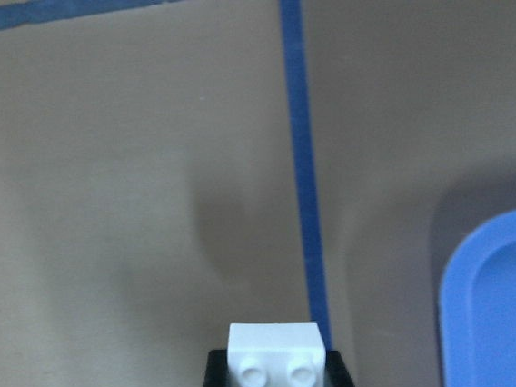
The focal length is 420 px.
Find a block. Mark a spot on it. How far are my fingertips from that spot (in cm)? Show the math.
Where the fingertips would meet: at (278, 370), depth ≈ 16.0 cm
Block: at (274, 359), depth ≈ 13.2 cm
Forward = object depth − fingertip depth = 13.2 − 16.0 = -2.8 cm
Right of the fingertips ≈ -0.3 cm
Down from the fingertips ≈ -1.4 cm
Total distance = √(forward² + right² + down²) = √((-2.8)² + (-0.3)² + (-1.4)²) = 3.1 cm
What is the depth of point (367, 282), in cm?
22.3
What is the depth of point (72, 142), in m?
0.206
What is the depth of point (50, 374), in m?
0.232
